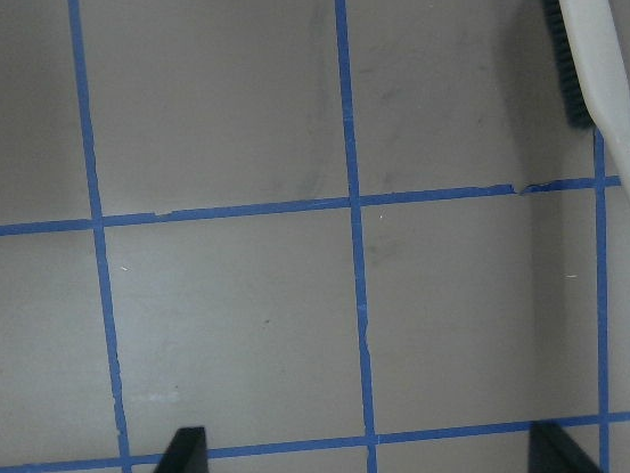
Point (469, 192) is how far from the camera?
Point (469, 192) has a depth from the camera of 50.0cm.

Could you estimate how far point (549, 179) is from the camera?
From the look of it, point (549, 179) is 49.9cm from the camera.

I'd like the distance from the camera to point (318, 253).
Point (318, 253) appears at a camera distance of 50.6cm.

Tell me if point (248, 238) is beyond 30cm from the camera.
Yes

